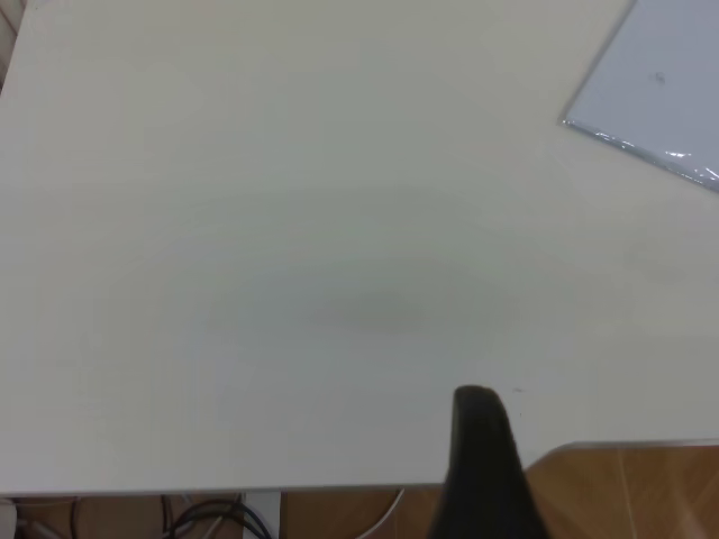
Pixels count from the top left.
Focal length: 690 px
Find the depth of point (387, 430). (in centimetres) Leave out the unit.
44.2
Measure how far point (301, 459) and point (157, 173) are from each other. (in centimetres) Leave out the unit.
24.6
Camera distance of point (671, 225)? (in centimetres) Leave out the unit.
50.4
